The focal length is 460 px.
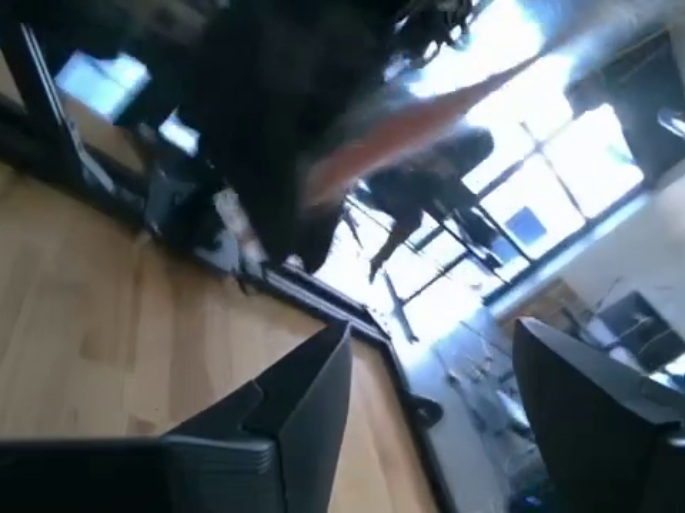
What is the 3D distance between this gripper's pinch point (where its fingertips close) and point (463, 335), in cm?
401.7

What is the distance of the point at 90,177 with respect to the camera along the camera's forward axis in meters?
0.469

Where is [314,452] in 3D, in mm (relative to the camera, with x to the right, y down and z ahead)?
(-4, 31, 74)

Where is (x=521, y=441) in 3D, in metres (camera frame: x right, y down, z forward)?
(1.296, 1.340, 3.195)

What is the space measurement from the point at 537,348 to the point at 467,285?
482.4cm

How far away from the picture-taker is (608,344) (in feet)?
10.041

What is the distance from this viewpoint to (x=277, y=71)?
0.533 ft

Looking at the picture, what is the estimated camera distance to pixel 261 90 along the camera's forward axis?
163 mm

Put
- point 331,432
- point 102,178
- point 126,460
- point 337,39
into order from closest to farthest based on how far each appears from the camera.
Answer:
point 126,460 → point 331,432 → point 337,39 → point 102,178

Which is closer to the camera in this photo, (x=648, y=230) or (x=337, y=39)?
(x=337, y=39)

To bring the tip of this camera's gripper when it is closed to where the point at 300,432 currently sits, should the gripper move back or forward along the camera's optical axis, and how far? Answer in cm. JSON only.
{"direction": "back", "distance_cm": 4.1}

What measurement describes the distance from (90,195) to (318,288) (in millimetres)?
320

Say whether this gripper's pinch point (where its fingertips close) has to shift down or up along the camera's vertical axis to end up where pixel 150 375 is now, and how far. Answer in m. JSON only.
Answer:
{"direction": "down", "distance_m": 0.081}

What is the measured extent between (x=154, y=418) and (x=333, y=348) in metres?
0.344

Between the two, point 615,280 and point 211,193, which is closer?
point 211,193

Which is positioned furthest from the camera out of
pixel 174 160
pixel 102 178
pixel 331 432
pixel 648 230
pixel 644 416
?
pixel 648 230

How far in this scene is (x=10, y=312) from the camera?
0.351 meters

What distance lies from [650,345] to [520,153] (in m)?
2.027

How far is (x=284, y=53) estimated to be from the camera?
16.1 centimetres

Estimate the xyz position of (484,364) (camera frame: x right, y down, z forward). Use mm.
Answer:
(1211, 917, 3803)

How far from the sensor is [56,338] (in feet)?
1.190

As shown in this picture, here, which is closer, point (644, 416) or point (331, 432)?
point (644, 416)

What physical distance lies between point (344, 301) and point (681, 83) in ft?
14.842

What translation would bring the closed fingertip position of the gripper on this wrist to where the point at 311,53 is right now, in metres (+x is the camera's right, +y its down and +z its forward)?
(-0.034, -0.090, 0.057)

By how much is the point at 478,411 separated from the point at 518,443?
0.436 metres

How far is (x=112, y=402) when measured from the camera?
0.362m

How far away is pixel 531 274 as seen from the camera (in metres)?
4.669
